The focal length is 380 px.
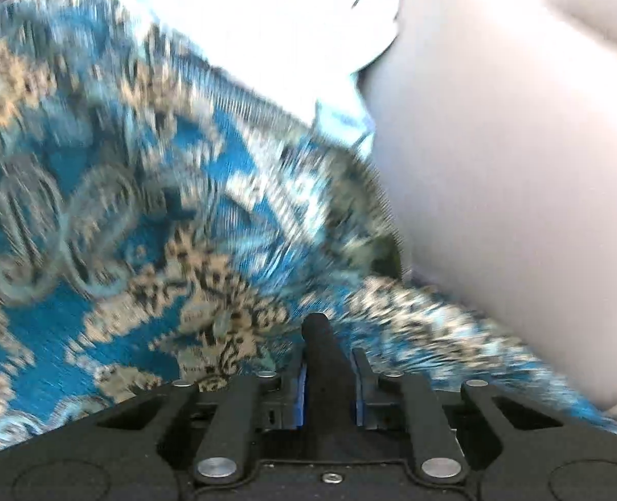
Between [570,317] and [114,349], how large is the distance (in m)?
0.265

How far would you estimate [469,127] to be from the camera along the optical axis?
0.746ft

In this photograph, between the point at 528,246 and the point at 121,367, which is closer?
the point at 121,367

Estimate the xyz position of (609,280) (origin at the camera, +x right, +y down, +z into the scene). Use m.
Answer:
(0.181, 0.017, 0.177)

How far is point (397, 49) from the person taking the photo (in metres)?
0.257

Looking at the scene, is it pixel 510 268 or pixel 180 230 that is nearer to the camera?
pixel 180 230

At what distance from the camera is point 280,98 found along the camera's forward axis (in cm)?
21.6

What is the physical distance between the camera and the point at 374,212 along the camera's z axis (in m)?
0.227

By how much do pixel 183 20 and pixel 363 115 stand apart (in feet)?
0.456

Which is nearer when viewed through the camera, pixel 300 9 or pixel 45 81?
pixel 45 81

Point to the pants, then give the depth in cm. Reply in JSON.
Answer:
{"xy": [326, 345], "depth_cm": 14.2}

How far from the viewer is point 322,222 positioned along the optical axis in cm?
24.1

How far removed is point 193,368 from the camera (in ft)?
0.661

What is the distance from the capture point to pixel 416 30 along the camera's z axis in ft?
0.804

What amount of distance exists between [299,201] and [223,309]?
7.5 centimetres

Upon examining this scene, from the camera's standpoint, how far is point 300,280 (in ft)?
0.739

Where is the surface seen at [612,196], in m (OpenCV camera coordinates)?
(0.178, -0.034, 0.171)

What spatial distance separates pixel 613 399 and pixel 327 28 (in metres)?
0.327
